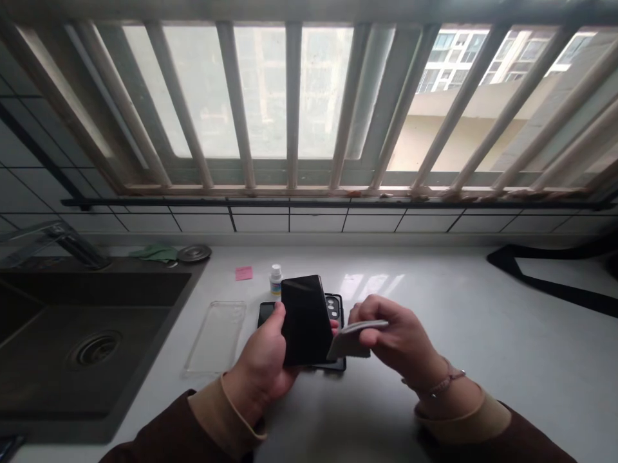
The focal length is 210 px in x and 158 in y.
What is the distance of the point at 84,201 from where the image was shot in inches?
17.76

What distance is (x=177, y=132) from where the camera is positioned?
16.821 ft

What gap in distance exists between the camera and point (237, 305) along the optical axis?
40.9cm

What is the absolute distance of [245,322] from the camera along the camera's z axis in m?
0.379

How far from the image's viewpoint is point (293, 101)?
0.367 m

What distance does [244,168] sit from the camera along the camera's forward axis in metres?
0.447

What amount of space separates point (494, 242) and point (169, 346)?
0.849m

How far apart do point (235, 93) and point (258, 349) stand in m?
0.536

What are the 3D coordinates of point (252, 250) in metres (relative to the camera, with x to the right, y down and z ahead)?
(-0.164, 0.074, 0.580)

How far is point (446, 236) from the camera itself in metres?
0.615

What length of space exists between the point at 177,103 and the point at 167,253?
0.438 meters

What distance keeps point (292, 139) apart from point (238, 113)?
0.378 ft

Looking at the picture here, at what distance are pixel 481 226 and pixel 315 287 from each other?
0.575 metres

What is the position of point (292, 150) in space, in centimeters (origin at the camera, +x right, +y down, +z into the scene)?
(-3.5, -22.5, 42.9)

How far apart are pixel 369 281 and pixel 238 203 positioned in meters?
0.413

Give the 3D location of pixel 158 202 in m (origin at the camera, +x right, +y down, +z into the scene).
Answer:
(-0.367, -0.095, 0.473)

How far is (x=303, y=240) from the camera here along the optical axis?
57.5 centimetres

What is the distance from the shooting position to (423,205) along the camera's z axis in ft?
1.787
